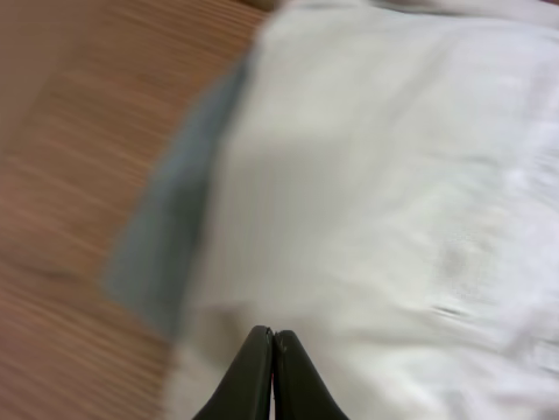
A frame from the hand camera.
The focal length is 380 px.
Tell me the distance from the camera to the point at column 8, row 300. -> 0.265 m
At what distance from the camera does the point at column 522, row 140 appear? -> 0.233 m
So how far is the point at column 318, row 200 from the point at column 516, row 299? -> 0.123 m
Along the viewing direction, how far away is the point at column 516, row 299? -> 0.209 m
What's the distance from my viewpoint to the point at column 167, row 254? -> 0.263 m
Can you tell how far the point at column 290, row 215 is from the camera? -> 0.229 m
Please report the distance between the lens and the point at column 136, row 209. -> 0.276 m
